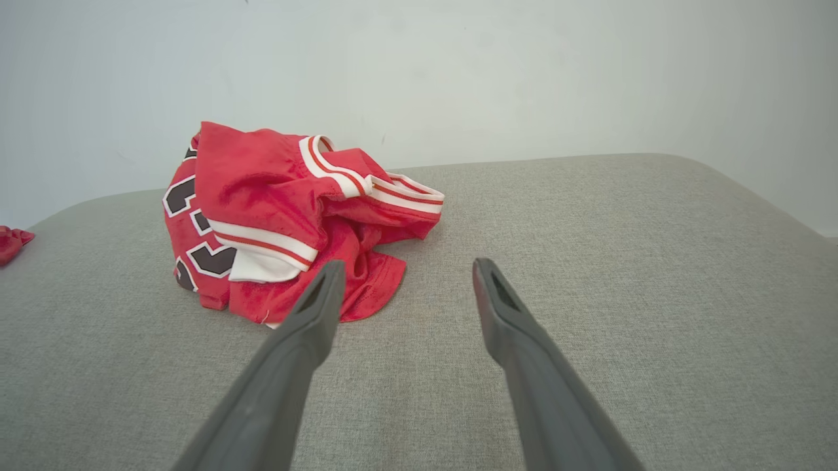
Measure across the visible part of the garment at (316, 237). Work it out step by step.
True size: about 18.6 cm
Edge pixels: (166, 192), (403, 263)
Size in the image = sqrt((403 - 166)^2 + (263 - 192)^2) = 247 px
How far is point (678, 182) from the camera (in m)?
0.361
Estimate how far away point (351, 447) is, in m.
0.174
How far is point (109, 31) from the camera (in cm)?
53.0
